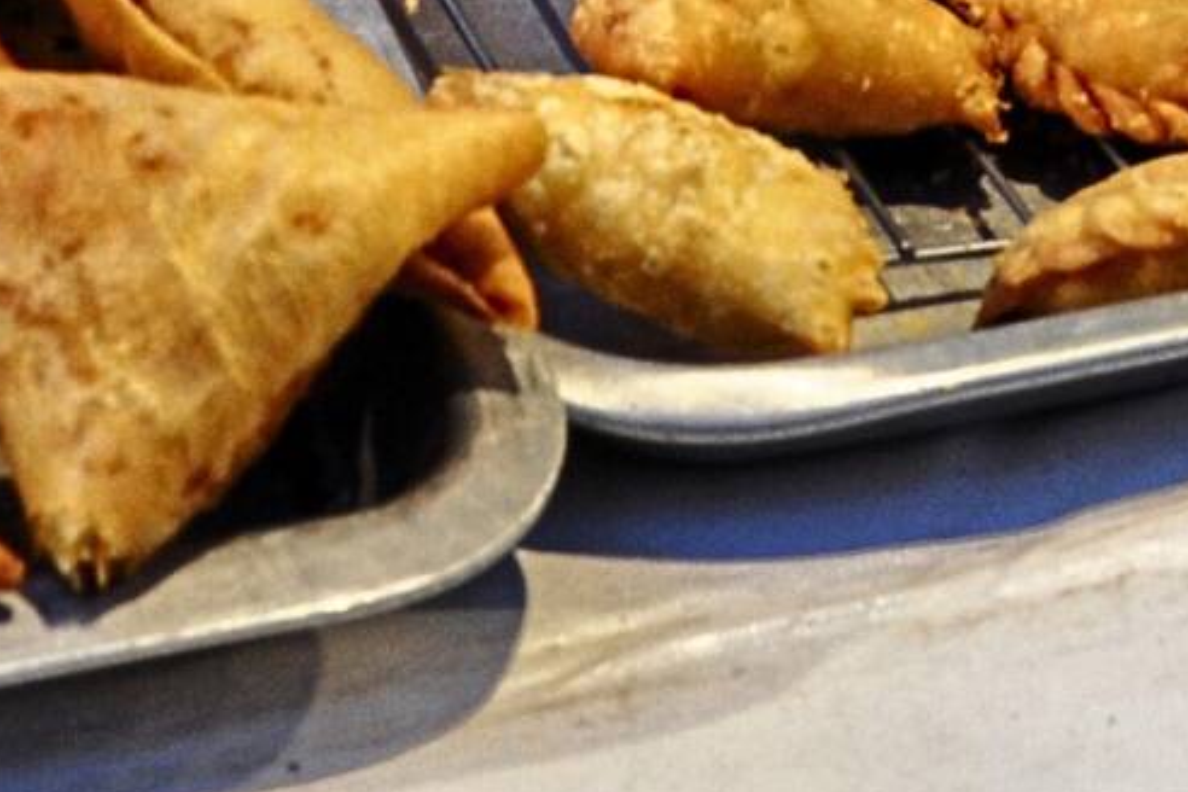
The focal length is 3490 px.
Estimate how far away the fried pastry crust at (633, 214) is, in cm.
57.6
